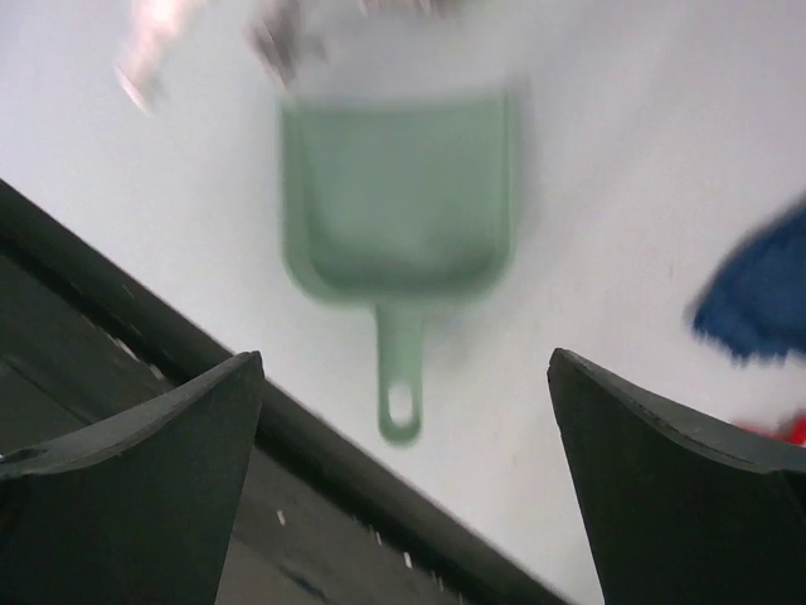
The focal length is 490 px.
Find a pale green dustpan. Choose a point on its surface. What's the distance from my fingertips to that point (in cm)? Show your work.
Where the fingertips would meet: at (404, 362), depth ≈ 14.9 cm
Pale green dustpan: at (398, 192), depth ≈ 30.5 cm
Ahead = object depth − fingertip depth = 30.5 − 14.9 = 15.6 cm
Right of the fingertips ≈ -0.5 cm
Down from the fingertips ≈ -8.7 cm
Distance = √(ahead² + right² + down²) = √(15.6² + (-0.5)² + (-8.7)²) = 17.9 cm
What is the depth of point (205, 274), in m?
0.320
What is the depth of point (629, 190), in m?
0.295
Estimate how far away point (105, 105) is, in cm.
31.3
